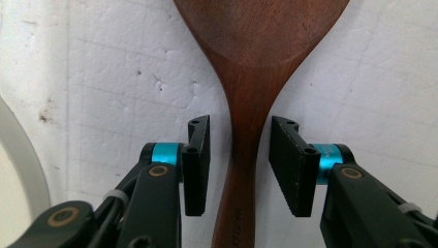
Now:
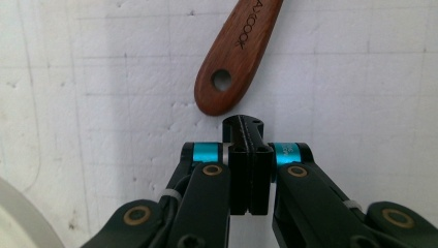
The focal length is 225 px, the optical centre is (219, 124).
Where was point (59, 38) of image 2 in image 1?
out of view
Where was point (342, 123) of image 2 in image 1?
[395, 58]
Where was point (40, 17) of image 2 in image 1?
out of view
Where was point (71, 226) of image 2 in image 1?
[43, 119]
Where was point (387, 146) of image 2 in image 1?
[427, 93]
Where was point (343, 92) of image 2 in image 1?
[412, 20]
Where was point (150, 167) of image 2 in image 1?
[162, 62]
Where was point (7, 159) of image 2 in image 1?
out of view
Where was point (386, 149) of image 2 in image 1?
[424, 96]
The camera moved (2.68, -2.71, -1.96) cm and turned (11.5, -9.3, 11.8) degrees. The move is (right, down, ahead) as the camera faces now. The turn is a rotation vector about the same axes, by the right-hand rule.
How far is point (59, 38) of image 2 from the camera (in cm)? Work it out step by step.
In image 1: out of view, so can't triangulate
Depth ≈ 11.8 cm
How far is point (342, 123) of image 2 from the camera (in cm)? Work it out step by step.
In image 1: (395, 58)
Lens distortion: small
With the camera's turn undone = (395, 58) rotated by (-11.5, 9.3, -11.8) degrees = (434, 58)
Shift in x = 434 - 342 = 92 px
Pixels from centre = 434 - 219 = 215 px
Depth = (focal length × move right - pixels from centre × move ahead) / shift = (225 × 2.68 - 215 × (-1.96)) / 92 = (603 - (-421.4)) / 92 = 1024.4 / 92 = 11.1 cm
